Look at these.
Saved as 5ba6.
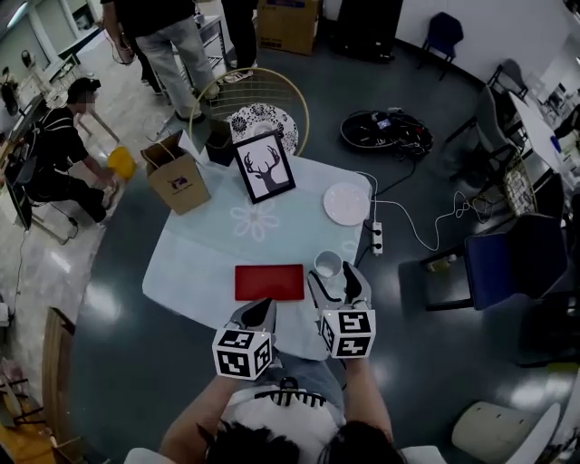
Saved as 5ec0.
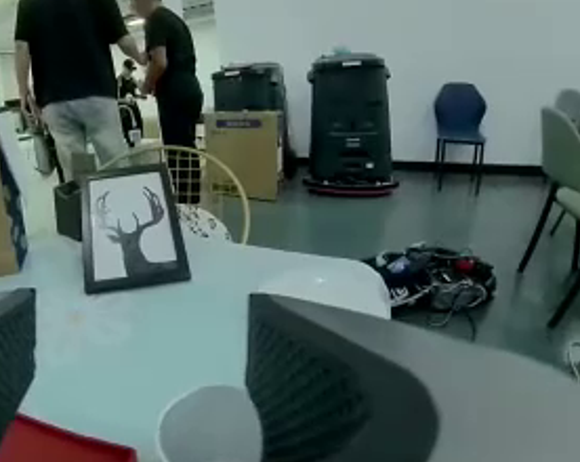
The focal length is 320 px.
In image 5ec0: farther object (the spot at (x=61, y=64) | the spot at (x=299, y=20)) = spot at (x=299, y=20)
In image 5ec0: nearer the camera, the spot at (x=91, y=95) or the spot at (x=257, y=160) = spot at (x=91, y=95)
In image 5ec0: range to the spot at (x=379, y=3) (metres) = 2.42
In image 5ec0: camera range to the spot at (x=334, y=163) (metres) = 2.51
